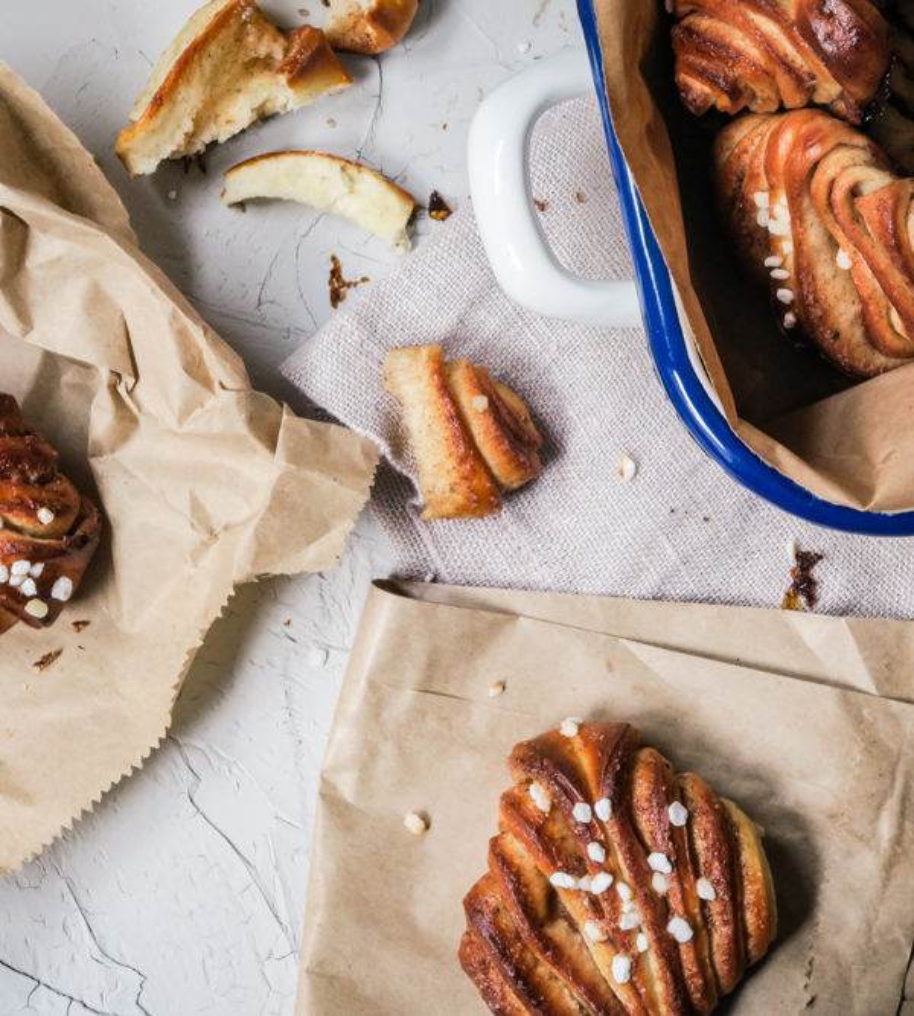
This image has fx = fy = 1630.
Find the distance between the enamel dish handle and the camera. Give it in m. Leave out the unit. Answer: 0.494
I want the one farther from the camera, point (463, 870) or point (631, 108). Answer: point (463, 870)
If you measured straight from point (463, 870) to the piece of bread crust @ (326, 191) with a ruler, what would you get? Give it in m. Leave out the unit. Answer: 0.249
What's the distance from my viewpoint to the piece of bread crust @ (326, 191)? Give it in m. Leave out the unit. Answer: 0.588
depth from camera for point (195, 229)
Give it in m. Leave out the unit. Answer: 0.597
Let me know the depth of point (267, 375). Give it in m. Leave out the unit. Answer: 0.597
